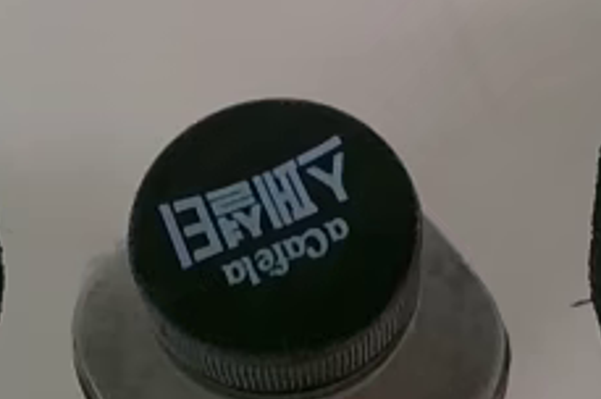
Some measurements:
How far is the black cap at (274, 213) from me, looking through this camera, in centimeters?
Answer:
13.9 cm
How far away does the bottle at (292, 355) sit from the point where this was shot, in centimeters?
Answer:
12.9 cm
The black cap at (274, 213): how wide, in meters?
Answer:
0.038 m
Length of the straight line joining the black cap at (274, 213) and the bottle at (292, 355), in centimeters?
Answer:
1.9 cm
